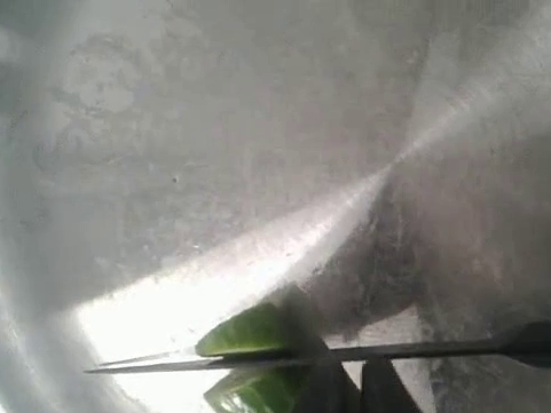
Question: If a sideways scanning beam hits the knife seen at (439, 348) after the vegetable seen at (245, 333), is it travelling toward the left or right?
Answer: Right

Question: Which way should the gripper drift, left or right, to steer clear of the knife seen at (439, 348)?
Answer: Left

